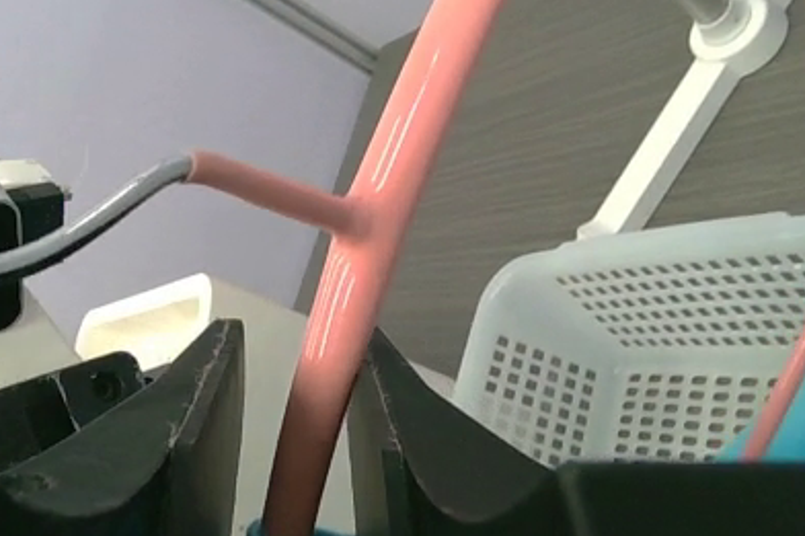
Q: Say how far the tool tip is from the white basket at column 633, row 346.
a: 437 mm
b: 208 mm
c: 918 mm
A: a
